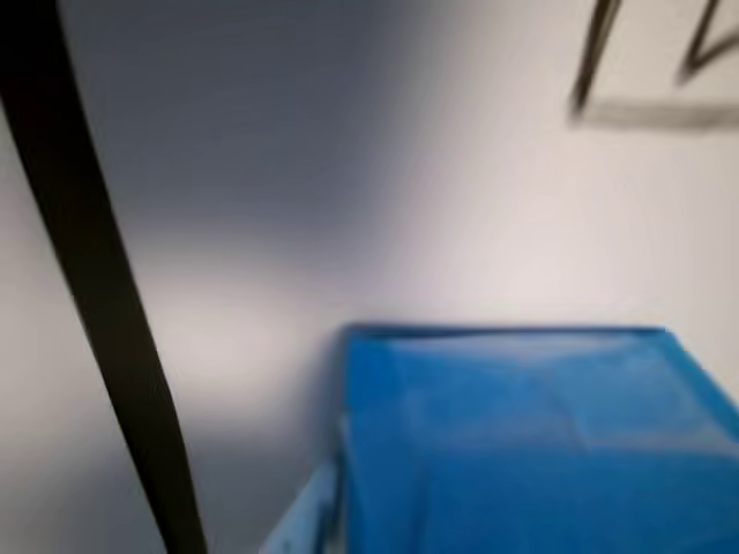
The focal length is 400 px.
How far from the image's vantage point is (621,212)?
88 mm

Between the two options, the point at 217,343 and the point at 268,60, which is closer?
the point at 268,60

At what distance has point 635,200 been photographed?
8.7cm

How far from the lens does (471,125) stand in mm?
78

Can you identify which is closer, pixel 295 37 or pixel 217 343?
pixel 295 37

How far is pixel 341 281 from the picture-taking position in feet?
0.305

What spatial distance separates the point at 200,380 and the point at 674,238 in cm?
11.9

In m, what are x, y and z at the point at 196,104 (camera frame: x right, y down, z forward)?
(-0.026, -0.037, 0.074)

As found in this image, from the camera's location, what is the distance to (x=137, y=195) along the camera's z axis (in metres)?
0.082

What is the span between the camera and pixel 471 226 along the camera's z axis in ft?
0.288

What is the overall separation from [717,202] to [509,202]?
48 mm

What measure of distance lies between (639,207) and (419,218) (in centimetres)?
4.8

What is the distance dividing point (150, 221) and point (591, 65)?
0.091 meters

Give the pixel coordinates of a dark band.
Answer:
(104, 313)

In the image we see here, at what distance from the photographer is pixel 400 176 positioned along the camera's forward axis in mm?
82

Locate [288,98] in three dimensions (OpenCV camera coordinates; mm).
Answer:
(-9, -38, 74)

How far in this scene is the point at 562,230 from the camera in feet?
0.293
